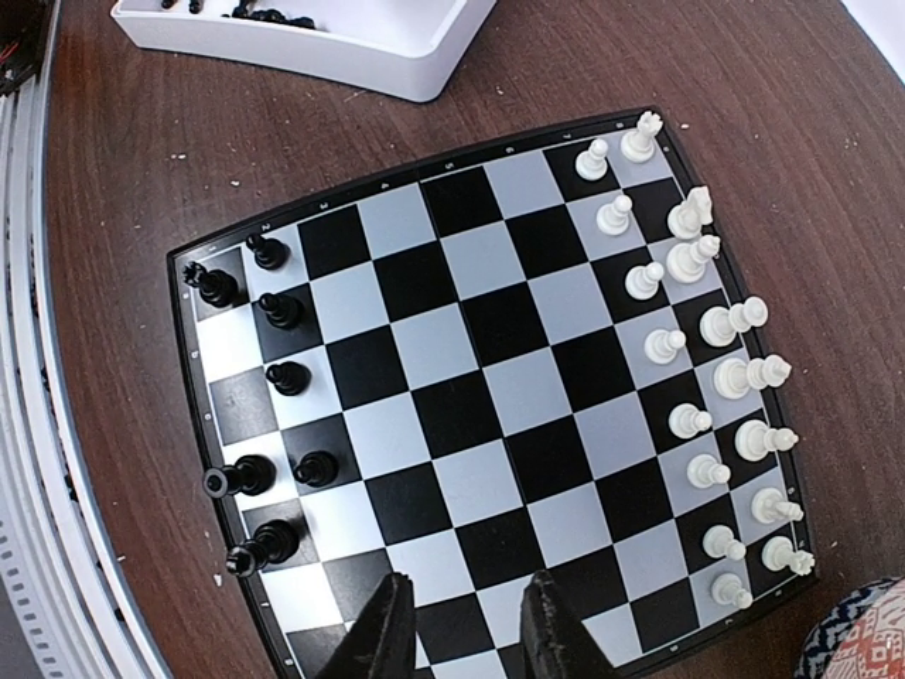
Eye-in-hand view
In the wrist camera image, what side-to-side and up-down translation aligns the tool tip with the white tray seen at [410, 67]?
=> left: 2.8 cm / up: 12.5 cm
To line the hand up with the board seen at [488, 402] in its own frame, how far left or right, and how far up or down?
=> right: 1.0 cm / down: 2.2 cm
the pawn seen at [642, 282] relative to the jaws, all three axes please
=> right: 8.0 cm / up: 2.7 cm / forward: 13.5 cm
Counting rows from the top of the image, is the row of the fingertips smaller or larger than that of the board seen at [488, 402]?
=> larger
